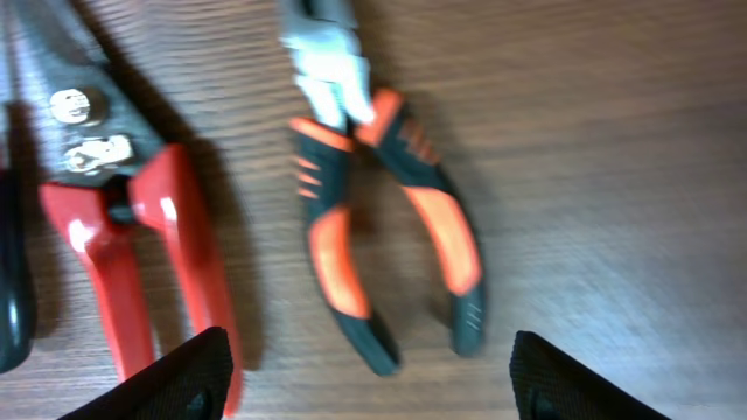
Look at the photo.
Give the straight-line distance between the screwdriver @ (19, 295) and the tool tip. 13.6 centimetres
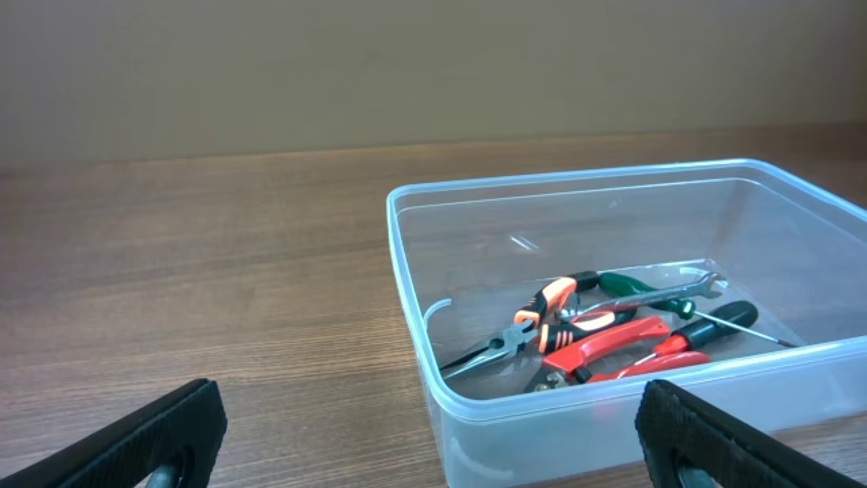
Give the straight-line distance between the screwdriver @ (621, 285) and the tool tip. 30.6 centimetres
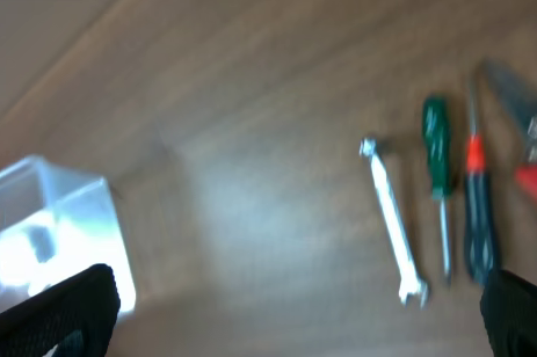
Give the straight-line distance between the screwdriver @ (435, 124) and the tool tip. 20.1 centimetres
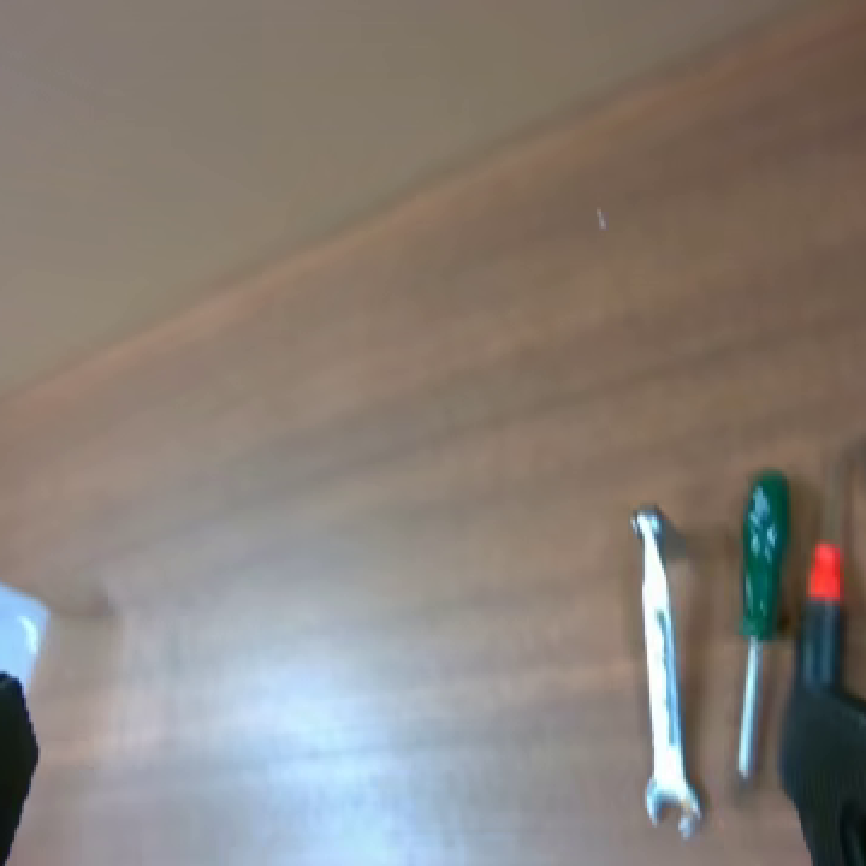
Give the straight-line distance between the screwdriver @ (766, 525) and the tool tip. 27.6 centimetres
